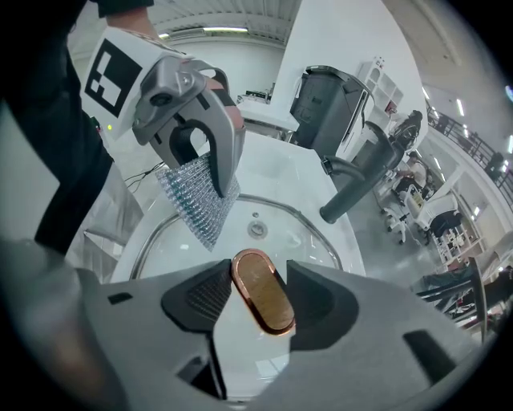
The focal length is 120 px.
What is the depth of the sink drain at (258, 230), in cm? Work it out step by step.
Actual size ≈ 3.2 cm
Endpoints: (250, 222), (264, 236)
Apparent size = √((264 - 250)² + (236 - 222)²) = 20 px
Distance = focal length · actual size / apparent size = 120 · 3.2 / 20 = 19.2 cm
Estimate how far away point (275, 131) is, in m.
0.812
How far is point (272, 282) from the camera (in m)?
0.102
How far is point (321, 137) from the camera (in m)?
1.017
